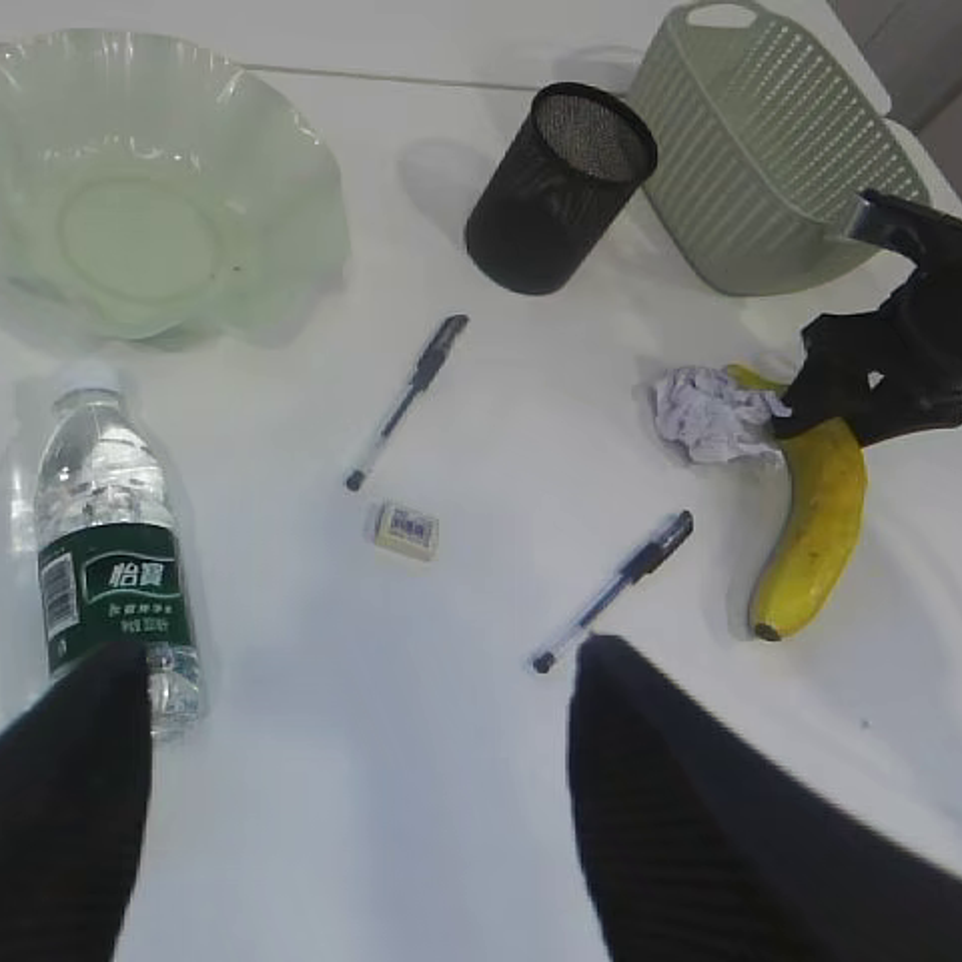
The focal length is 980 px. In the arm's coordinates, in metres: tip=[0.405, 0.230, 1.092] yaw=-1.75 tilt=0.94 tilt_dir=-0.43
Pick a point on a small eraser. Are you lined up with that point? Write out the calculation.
Small eraser: pixel (407, 532)
Spot straight below the gripper: (73, 927)
Offset right in the image: about 0.140 m
Offset up in the image: about 0.188 m
Image right, in the arm's axes = (cos(yaw), sin(yaw)) = (cos(-1.75), sin(-1.75)) = (-0.178, -0.984)
Image up, in the arm's axes = (-sin(yaw), cos(yaw)) = (0.984, -0.178)
Move = offset right * image right + offset up * image up = 0.140 * (-0.178, -0.984) + 0.188 * (0.984, -0.178) = (0.160, -0.171) m
Goal = tip + move = (0.405, 0.230) + (0.160, -0.171) = (0.565, 0.059) m
Length of the move = sqrt(0.160^2 + (-0.171)^2) = 0.234 m
Lined up (within 0.02 m)? 0.234 >= 0.02, so no
